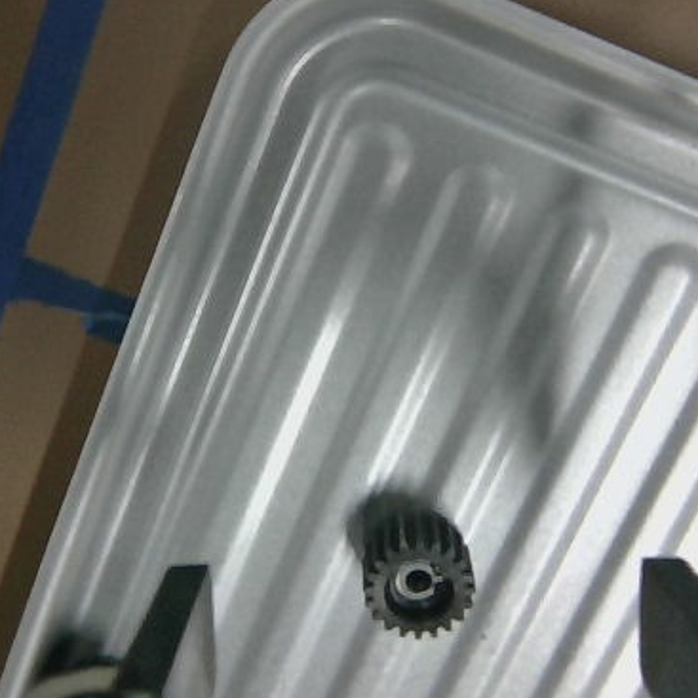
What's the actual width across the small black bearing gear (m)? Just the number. 0.020
